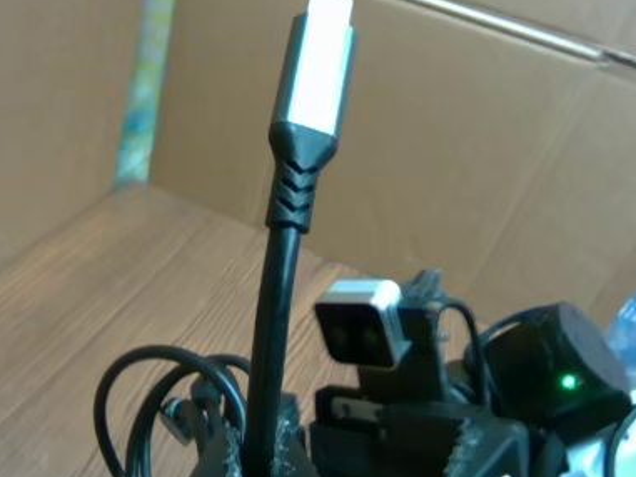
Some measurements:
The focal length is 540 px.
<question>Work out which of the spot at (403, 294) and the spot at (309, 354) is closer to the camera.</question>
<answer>the spot at (403, 294)</answer>
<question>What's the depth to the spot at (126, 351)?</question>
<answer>about 632 millimetres</answer>
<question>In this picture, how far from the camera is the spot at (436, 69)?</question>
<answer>about 795 millimetres</answer>
